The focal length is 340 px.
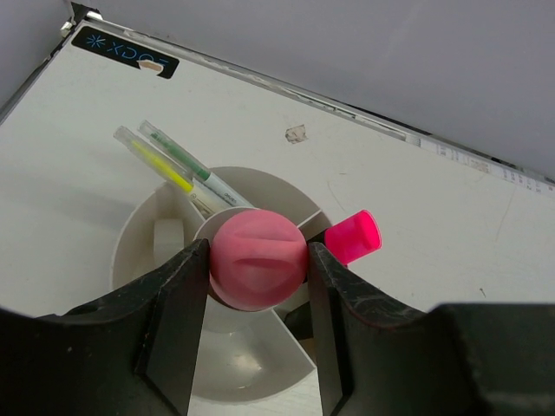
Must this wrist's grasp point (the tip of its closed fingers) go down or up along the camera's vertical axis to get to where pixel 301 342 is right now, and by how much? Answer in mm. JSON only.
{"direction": "down", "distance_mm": 67}

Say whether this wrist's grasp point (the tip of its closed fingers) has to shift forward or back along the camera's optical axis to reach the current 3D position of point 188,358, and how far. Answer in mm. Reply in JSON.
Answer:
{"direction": "back", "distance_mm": 36}

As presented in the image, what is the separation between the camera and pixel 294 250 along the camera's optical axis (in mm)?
133

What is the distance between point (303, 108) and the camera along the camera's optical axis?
41.0cm

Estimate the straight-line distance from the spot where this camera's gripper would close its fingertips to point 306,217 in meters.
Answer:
0.098

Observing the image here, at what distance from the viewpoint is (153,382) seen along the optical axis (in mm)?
81

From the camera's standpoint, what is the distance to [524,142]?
1.494 feet

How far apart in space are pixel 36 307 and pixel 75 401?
249 millimetres

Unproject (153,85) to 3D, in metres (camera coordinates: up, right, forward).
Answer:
(0.137, -0.128, 0.368)

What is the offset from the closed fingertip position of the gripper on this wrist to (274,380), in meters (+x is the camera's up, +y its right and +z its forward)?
(-0.086, 0.007, 0.056)

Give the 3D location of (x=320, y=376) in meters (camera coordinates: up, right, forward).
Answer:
(-0.054, 0.016, 0.111)

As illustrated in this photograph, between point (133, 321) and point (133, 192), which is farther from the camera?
point (133, 192)

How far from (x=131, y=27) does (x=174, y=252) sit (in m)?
0.328

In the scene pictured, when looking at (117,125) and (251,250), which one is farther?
(117,125)

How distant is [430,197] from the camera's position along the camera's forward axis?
1.320ft

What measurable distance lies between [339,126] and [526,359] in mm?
404

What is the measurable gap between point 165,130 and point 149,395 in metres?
0.306

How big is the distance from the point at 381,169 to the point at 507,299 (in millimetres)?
198

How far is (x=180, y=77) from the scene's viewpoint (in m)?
0.382

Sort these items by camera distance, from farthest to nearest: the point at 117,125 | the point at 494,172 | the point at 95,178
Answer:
the point at 494,172 > the point at 117,125 > the point at 95,178

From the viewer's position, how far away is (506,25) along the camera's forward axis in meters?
0.334

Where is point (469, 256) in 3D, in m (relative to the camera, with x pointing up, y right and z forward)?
(-0.051, 0.224, 0.380)

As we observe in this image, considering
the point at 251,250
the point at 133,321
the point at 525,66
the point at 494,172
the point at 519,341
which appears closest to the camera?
the point at 519,341

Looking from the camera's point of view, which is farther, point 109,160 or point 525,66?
point 525,66

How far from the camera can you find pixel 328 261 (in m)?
0.117

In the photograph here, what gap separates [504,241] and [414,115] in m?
0.193

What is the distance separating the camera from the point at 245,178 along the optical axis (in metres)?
0.241
